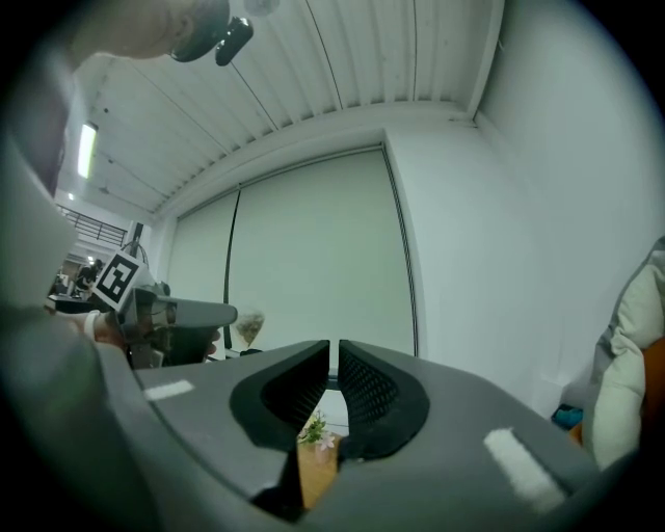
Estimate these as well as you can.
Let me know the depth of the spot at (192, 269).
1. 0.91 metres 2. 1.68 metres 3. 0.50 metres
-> 2. 1.68 metres
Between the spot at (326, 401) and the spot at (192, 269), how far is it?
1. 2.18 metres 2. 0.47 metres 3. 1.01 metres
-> 1. 2.18 metres
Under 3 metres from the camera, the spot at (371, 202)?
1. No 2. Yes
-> 2. Yes
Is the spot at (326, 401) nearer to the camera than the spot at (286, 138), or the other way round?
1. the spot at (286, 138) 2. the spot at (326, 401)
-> 2. the spot at (326, 401)
